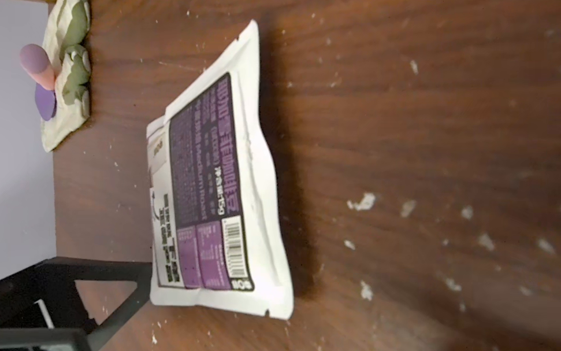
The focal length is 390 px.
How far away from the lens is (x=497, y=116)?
0.092 metres

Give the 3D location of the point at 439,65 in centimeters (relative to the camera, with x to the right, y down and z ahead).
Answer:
(3.5, -2.3, 10.1)

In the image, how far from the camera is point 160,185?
20.0 cm

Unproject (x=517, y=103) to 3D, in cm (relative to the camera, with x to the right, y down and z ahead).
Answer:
(4.6, -1.3, 9.0)

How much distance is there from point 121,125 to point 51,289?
11.8 cm

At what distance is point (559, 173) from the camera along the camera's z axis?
85mm

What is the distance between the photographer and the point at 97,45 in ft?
1.014

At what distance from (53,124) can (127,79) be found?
268 millimetres

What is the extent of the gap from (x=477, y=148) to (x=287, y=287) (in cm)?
6.7

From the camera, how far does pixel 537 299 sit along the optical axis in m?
0.087

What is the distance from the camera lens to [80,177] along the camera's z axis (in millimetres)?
378

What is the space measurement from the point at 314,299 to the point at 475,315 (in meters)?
0.049

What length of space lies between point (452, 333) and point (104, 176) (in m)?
0.286

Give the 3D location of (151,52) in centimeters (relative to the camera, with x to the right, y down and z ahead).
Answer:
(-7.8, -6.8, 22.7)

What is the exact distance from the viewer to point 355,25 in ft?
0.389

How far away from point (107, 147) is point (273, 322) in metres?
0.219

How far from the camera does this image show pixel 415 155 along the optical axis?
0.346 feet

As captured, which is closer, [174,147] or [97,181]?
[174,147]

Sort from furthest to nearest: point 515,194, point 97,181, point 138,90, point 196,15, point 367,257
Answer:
point 97,181 → point 138,90 → point 196,15 → point 367,257 → point 515,194

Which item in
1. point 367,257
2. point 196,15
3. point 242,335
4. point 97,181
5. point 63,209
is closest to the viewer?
point 367,257

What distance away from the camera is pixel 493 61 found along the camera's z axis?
0.093 meters

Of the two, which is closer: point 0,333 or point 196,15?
point 0,333

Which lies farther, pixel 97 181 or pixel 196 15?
pixel 97 181
